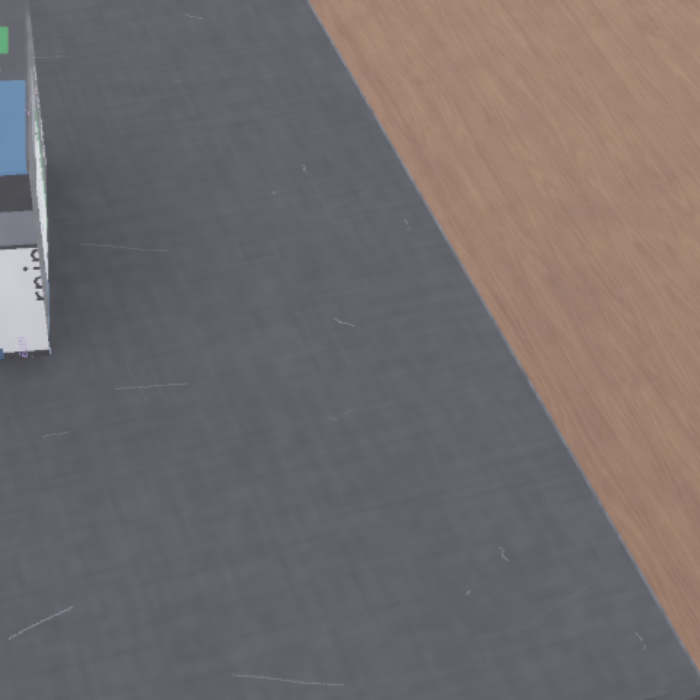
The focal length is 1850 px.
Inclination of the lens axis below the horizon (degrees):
43°
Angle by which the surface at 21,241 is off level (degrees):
90°
